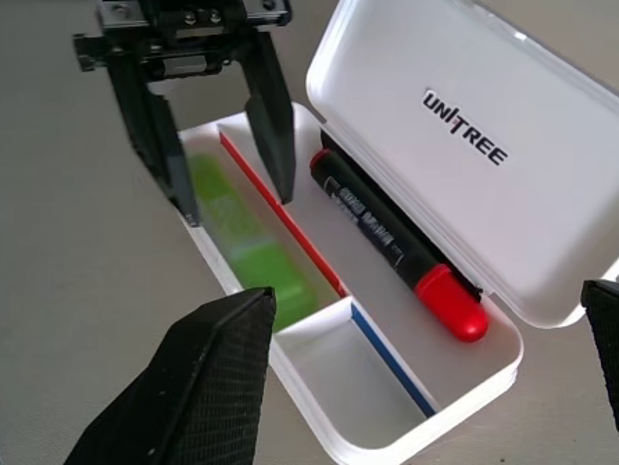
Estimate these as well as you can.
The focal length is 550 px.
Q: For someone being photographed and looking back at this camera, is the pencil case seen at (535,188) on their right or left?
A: left
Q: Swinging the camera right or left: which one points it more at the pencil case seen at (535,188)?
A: right
